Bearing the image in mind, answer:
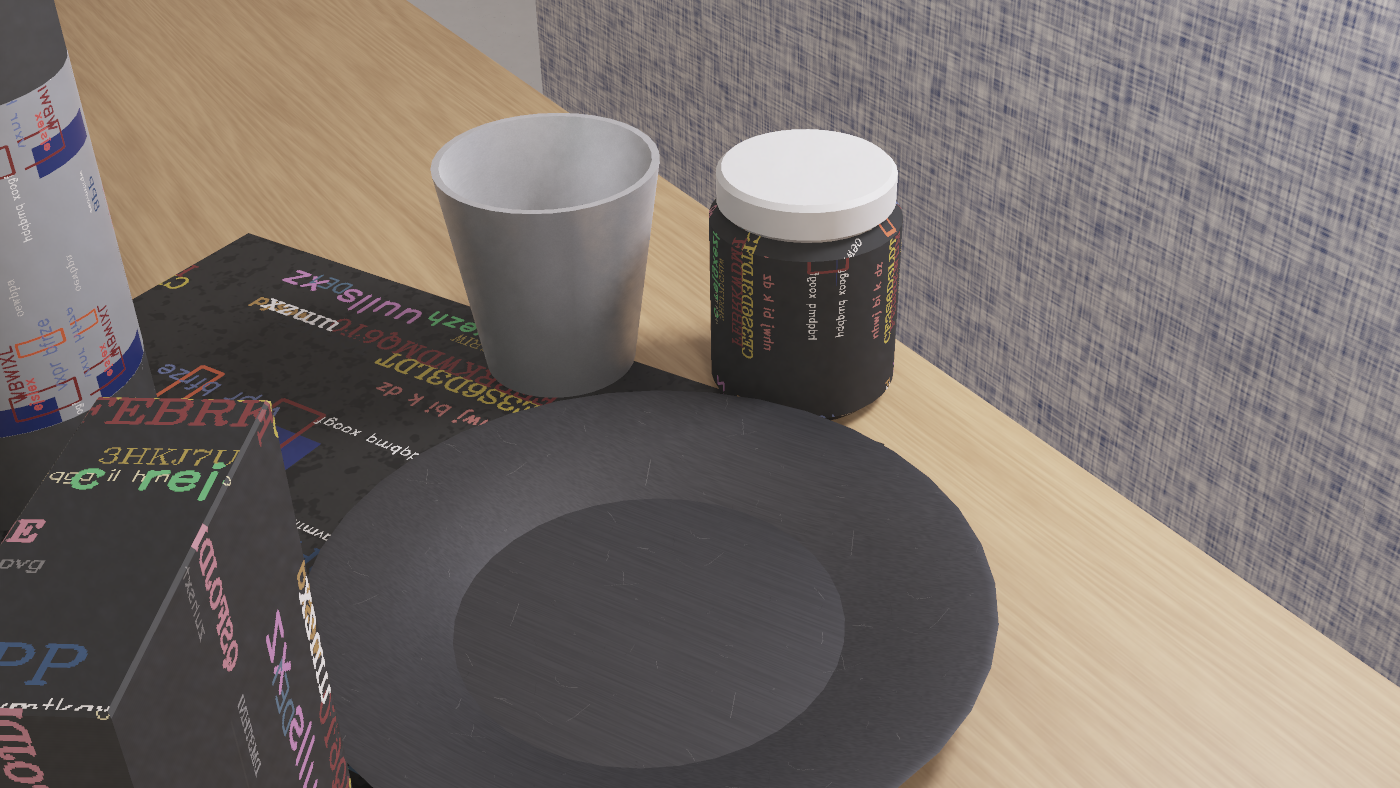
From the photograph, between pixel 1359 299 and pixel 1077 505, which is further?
pixel 1359 299

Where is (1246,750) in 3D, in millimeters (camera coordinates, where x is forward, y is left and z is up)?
(462, -162, -105)

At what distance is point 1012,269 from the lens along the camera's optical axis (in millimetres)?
1011

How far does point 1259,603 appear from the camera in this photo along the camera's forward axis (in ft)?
1.69

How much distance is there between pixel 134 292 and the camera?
0.69 m

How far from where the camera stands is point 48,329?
52.4 cm

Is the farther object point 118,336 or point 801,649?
point 118,336

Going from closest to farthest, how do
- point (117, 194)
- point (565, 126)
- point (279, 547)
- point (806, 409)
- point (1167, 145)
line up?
point (279, 547) < point (806, 409) < point (565, 126) < point (117, 194) < point (1167, 145)

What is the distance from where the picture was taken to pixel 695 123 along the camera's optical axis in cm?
129.5

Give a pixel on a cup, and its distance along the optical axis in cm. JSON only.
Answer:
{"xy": [552, 261], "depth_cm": 57.4}

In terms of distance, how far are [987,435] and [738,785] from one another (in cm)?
20.6

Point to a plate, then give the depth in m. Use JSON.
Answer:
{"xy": [653, 604], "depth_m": 0.513}

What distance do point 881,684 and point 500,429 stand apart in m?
0.18

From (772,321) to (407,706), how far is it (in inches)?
7.73

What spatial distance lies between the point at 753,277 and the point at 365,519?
0.16 meters

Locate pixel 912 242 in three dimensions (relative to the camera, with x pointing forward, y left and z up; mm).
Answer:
(1094, -149, 106)

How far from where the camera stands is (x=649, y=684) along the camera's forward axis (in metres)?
0.48

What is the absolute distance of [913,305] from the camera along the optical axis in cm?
111.7

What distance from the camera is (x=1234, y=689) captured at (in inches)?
18.99
